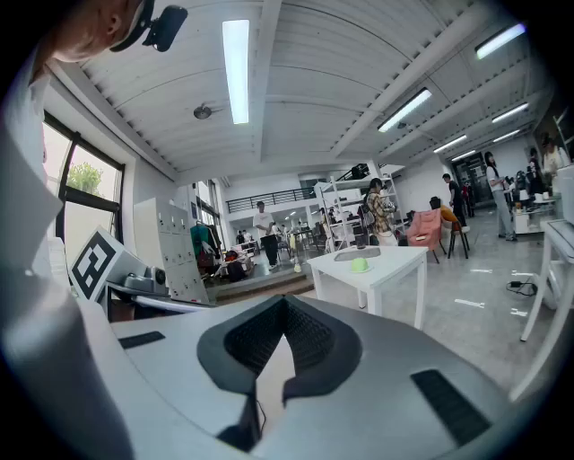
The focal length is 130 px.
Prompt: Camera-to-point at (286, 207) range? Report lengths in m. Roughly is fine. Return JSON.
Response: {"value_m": 5.2}

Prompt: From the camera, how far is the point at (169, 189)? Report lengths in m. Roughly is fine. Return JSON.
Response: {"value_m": 2.2}

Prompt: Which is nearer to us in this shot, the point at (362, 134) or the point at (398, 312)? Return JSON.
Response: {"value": "point at (398, 312)"}

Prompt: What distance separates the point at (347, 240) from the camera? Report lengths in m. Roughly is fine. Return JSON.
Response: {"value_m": 2.5}

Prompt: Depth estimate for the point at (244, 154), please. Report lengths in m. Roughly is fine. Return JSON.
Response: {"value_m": 2.7}

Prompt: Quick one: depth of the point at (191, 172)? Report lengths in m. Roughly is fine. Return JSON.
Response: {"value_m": 2.5}

